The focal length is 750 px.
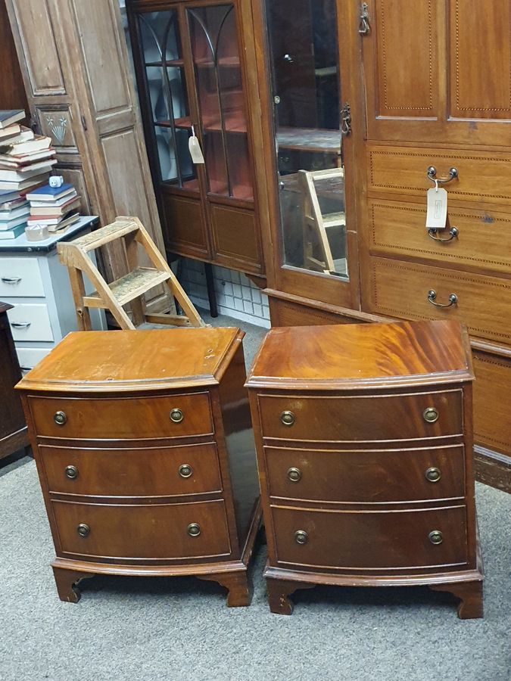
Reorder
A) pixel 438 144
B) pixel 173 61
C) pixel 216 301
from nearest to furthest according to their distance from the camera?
pixel 438 144
pixel 173 61
pixel 216 301

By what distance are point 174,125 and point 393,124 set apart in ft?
5.59

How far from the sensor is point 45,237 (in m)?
3.42

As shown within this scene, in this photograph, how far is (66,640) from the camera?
2.14 meters

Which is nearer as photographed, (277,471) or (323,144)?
(277,471)

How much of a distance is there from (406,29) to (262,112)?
27.0 inches

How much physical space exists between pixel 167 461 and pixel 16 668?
703 mm

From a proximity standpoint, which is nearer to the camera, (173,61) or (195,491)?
(195,491)

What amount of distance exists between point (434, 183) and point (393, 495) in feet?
3.28

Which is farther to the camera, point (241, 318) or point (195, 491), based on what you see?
point (241, 318)

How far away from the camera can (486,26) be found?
6.77 feet

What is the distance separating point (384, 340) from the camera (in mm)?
2021

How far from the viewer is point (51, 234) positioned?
3449 millimetres

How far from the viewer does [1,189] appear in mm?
3541

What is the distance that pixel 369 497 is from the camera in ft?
6.34

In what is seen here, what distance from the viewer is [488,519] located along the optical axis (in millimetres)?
2436

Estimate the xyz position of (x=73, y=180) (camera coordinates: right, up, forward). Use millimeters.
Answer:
(-900, 789, 3715)

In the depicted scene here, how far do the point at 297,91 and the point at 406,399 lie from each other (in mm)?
1353

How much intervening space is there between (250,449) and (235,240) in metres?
1.62

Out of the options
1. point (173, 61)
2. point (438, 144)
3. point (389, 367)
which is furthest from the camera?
point (173, 61)

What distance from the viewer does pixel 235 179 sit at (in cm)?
364

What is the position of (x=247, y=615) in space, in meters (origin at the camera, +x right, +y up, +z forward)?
(-0.02, -0.79, 2.16)

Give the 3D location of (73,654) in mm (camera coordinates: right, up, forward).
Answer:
(-507, -871, 2092)
